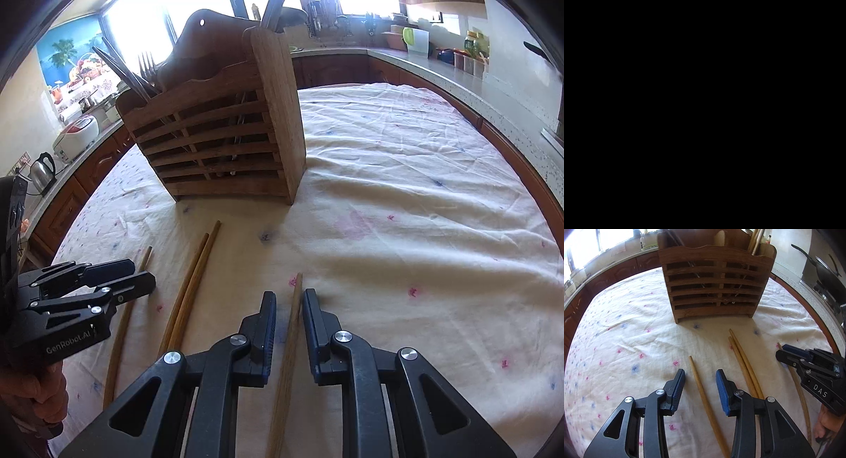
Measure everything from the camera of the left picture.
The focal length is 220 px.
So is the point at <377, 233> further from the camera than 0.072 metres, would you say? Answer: Yes
